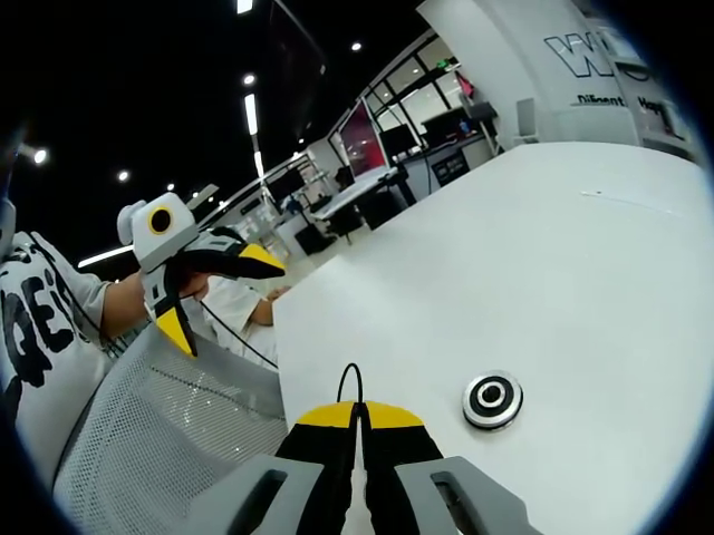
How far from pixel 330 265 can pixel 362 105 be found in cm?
49.0

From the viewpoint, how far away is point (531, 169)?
1.471 feet

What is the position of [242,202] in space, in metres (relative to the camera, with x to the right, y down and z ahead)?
(-2.738, -1.934, 4.790)

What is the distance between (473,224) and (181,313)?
43.0 cm

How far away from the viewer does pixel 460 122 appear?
201.1 centimetres

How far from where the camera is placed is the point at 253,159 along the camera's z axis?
416.8 cm

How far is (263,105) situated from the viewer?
8.377ft

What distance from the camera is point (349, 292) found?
1.301 feet

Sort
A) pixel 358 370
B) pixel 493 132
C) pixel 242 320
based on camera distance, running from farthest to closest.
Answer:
1. pixel 493 132
2. pixel 242 320
3. pixel 358 370

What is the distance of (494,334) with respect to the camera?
18.4 cm

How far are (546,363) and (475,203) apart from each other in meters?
0.407

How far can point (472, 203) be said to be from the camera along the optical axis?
1.476 feet

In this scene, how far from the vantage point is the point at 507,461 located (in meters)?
0.095

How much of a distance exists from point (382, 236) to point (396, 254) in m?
0.140

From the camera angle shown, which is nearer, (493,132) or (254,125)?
(493,132)

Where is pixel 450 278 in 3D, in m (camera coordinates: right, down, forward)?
(0.116, -0.009, 0.287)

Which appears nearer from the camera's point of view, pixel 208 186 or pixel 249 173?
pixel 208 186
